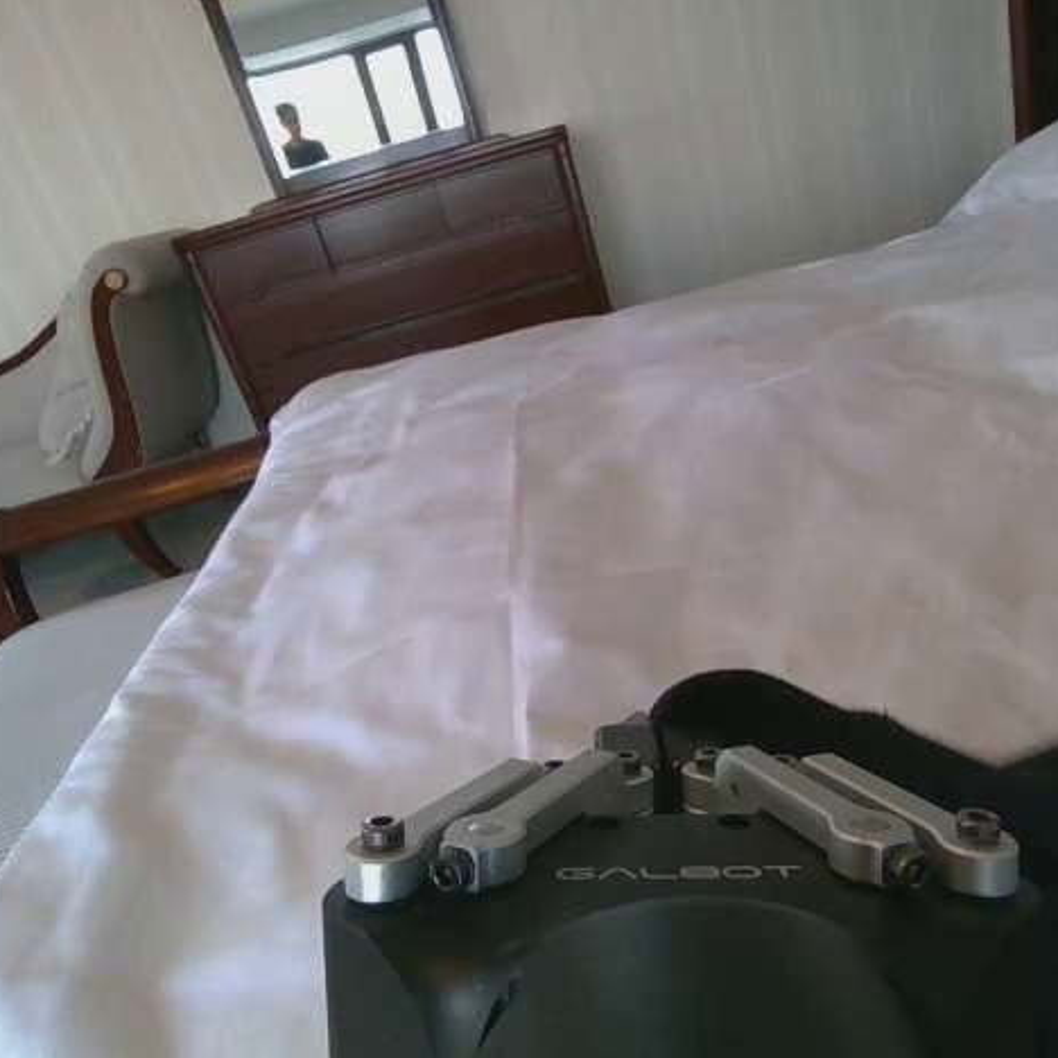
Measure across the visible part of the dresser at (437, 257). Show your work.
Real span ≈ 112.0 cm
Opposite edges: (218, 332), (584, 207)
Span in the image = √((584 - 218)² + (332 - 207)²) = 387 px
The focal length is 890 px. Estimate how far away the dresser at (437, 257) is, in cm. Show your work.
Distance = focal length · real span / span in the image = 890 · 112.0 / 387 = 257.6 cm
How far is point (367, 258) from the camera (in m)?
2.540
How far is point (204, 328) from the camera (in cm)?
283.7
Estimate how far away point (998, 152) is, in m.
3.081
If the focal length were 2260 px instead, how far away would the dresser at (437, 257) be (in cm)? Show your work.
Distance = focal length · real span / span in the image = 2260 · 112.0 / 387 = 654.1 cm
